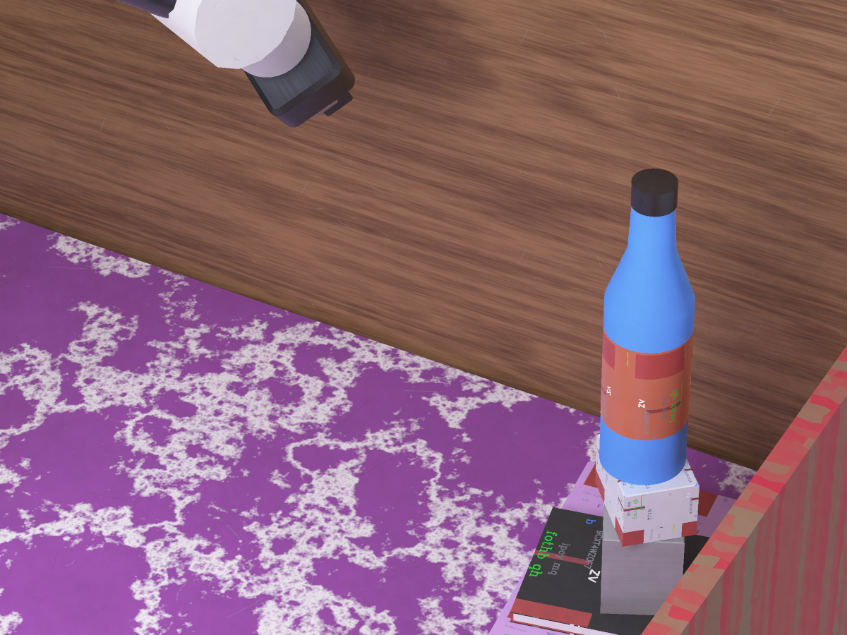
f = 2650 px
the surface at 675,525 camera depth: 183 cm
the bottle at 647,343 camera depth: 173 cm
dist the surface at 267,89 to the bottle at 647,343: 32 cm
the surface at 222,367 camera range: 214 cm
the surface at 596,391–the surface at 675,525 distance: 27 cm
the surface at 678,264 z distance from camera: 172 cm
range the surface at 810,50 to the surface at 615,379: 26 cm
